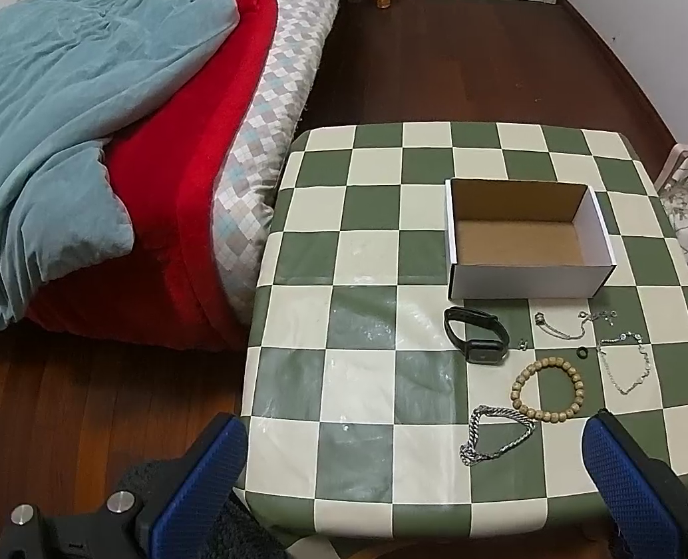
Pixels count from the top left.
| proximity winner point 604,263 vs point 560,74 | point 604,263 |
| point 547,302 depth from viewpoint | 16.3 inches |
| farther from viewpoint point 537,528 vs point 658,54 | point 658,54 |
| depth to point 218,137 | 23.3 inches |
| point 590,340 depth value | 15.0 inches |
